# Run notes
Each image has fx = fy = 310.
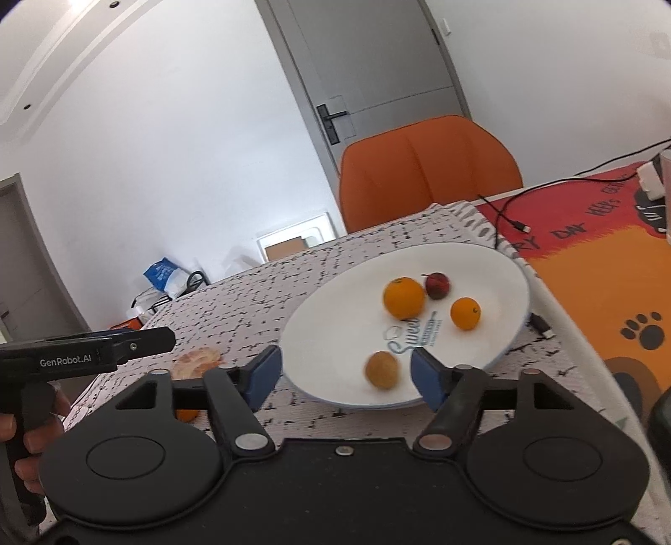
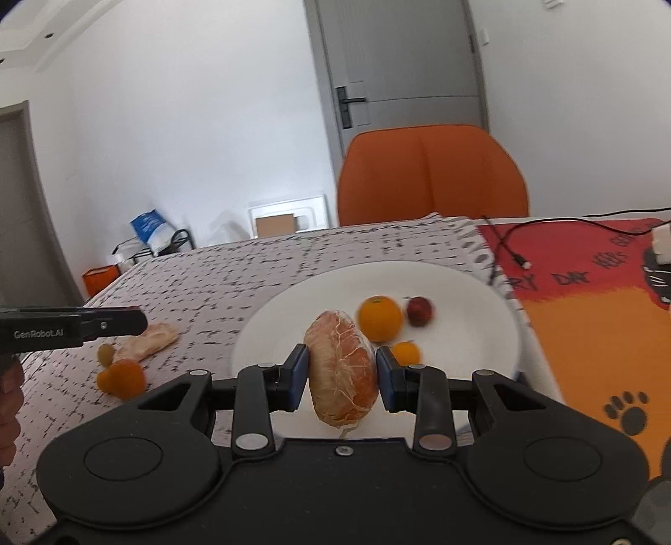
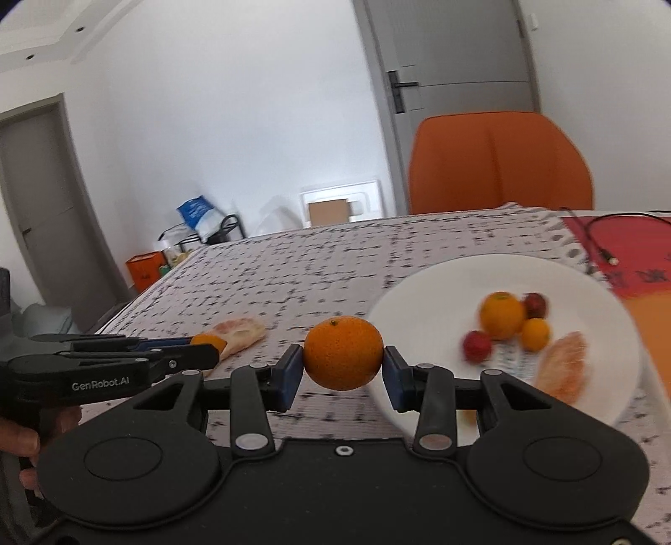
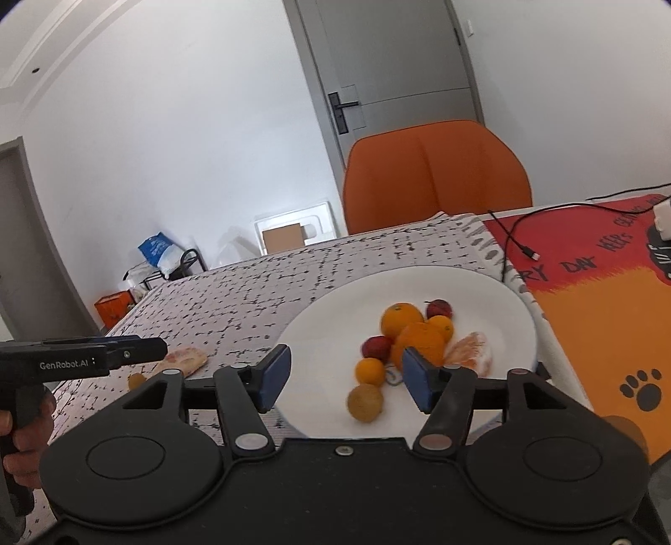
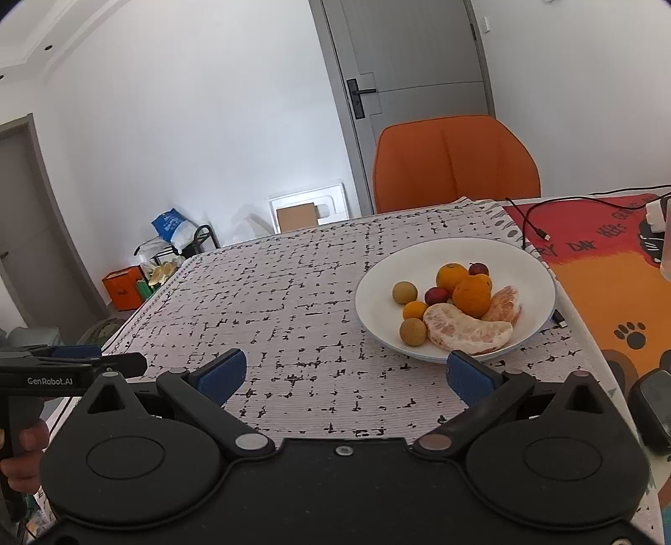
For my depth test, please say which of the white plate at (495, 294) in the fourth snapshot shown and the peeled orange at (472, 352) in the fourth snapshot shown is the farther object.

The white plate

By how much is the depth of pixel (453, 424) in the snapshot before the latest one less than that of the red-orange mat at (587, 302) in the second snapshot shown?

0.191 meters

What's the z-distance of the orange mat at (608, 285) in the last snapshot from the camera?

0.285 meters

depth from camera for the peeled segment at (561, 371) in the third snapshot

0.159 meters

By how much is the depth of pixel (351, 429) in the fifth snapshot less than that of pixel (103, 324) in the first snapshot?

2.016 meters

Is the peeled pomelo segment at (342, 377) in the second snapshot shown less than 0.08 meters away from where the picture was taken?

No

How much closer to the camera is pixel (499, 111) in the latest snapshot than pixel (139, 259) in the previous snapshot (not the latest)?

0.606 meters

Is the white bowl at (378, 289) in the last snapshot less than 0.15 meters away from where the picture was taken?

No

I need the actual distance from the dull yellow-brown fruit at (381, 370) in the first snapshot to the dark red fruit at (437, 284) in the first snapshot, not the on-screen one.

0.109 meters

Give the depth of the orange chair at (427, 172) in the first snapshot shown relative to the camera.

0.781 meters

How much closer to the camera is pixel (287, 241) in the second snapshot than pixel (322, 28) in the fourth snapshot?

0.760 meters

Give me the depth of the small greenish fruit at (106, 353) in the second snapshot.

0.264 meters

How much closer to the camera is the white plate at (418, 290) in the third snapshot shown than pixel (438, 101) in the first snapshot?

1.210 meters

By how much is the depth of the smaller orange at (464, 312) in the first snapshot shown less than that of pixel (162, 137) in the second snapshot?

1.406 meters

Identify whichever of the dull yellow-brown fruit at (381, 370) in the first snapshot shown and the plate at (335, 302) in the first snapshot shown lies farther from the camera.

The plate

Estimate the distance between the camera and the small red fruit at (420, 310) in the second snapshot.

0.253 meters

